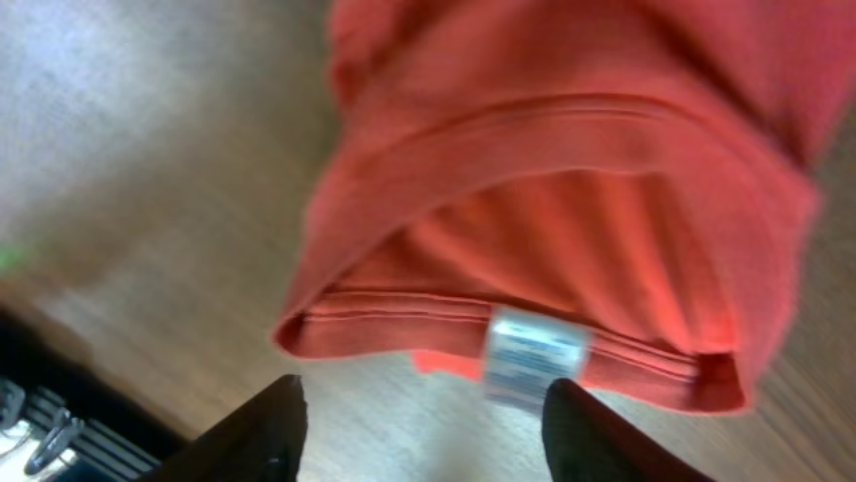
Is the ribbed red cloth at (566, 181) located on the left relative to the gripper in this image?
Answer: Nope
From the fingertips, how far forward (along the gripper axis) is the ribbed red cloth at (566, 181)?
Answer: Approx. 7.8cm
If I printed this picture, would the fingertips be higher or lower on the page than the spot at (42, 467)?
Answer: Higher
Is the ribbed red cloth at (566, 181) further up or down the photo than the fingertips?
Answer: Up
